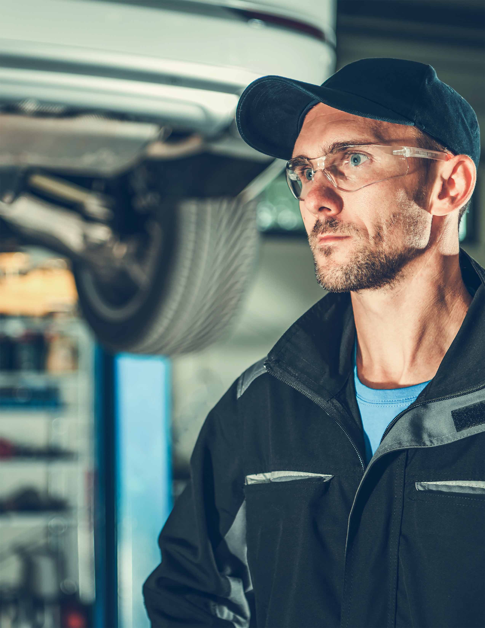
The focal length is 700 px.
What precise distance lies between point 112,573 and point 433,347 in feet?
10.8

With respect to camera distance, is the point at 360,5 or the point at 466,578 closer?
the point at 466,578

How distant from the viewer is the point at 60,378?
4.19m

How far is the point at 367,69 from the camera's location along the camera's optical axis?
738 mm

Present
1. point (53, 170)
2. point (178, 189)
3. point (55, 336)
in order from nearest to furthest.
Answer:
point (178, 189)
point (53, 170)
point (55, 336)

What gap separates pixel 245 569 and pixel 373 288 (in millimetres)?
408

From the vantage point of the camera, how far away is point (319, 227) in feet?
2.43

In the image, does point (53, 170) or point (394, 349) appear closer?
point (394, 349)

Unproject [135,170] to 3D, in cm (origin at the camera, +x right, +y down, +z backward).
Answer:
(-26, -35, -171)

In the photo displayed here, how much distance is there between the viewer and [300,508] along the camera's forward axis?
77 centimetres

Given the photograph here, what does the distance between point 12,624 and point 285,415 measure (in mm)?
3352

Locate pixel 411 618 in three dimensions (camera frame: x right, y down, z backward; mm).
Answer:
(164, 294, -677)

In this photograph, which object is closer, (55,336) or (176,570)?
(176,570)

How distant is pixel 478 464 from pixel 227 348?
13.6 feet

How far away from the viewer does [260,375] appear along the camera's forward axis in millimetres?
869

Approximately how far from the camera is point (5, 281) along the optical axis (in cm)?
399

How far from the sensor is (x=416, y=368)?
769mm

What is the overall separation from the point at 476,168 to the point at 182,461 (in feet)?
12.9

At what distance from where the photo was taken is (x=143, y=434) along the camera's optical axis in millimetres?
2908

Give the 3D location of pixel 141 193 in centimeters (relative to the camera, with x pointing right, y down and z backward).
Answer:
(-25, -30, -174)

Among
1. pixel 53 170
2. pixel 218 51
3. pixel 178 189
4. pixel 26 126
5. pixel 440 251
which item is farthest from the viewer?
pixel 53 170

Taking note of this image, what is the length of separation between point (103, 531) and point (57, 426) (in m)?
0.91

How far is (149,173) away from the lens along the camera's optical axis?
162cm
